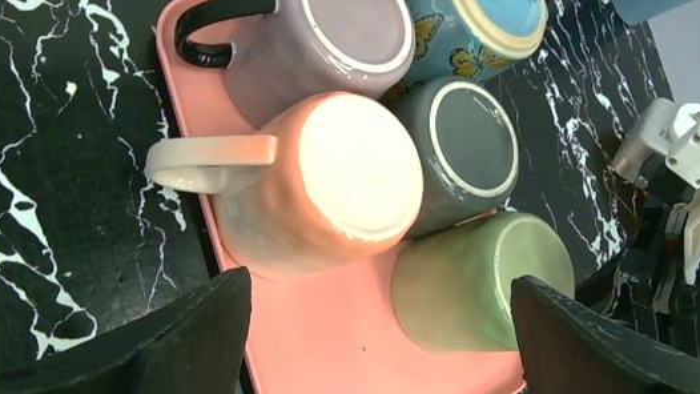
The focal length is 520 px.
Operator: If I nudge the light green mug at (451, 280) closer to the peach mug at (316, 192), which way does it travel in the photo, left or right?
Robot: Left.
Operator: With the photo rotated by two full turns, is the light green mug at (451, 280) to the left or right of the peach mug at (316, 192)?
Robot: Right.
